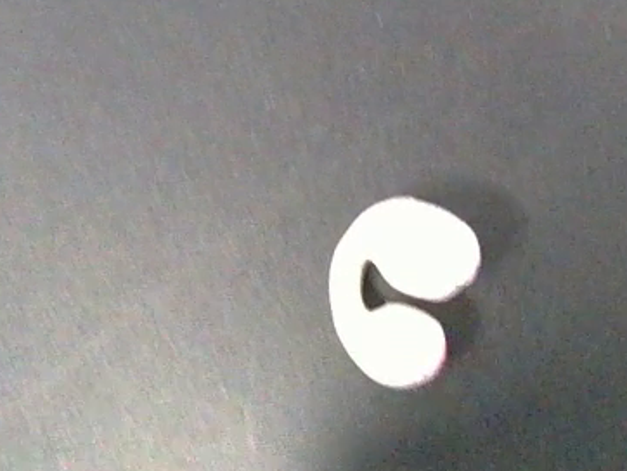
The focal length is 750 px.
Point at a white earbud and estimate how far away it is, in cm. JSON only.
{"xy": [406, 236], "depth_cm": 12.3}
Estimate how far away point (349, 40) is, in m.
0.140
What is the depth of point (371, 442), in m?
0.124
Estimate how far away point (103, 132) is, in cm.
14.9
